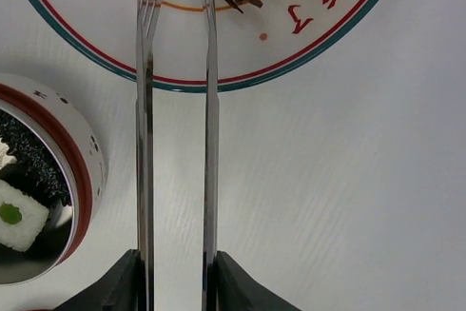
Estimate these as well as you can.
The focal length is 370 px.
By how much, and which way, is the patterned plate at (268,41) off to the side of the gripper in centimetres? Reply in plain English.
To line the gripper up with the patterned plate at (268,41), it needs to move 5 cm right.
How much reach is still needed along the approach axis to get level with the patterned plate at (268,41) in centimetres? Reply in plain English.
The along-axis distance from the fingertips to the patterned plate at (268,41) works out to 10 cm.
